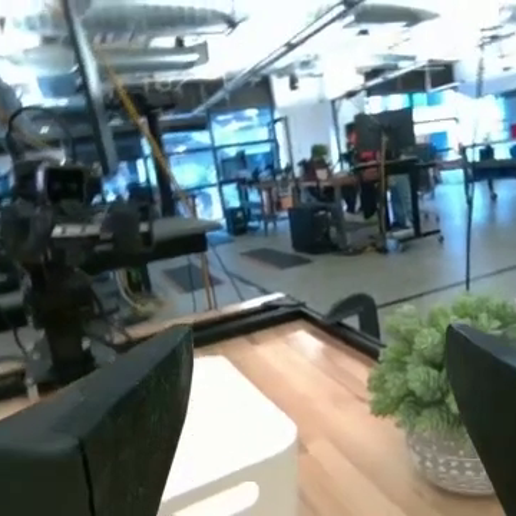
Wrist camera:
In the left-right direction, the green plant at x=414, y=400 is displaced from the claw by 0.09 meters right.
Counting only the direction the gripper points, the green plant at x=414, y=400 is ahead of the jaw tips by 0.19 meters.
